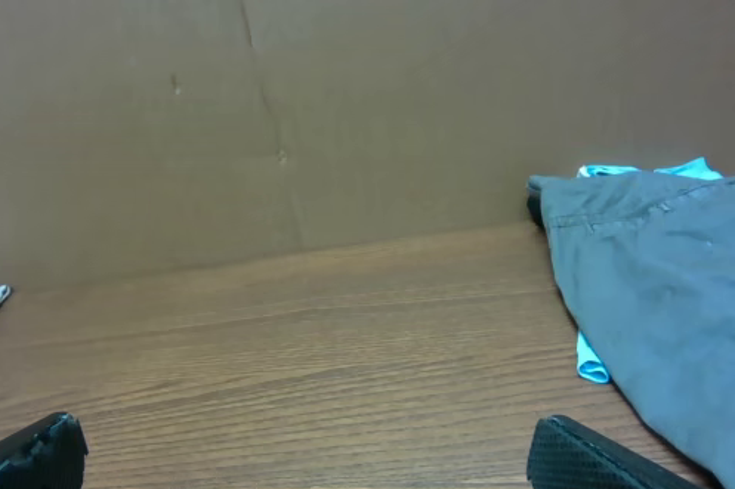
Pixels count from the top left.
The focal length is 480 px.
How far left or right of the fingertips is the grey garment at x=667, y=243 (millimetres)? Positive means left.
-300
From the tips of the fingers, how far forward along the approach axis is the grey garment at x=667, y=243 (millimetres)?
299
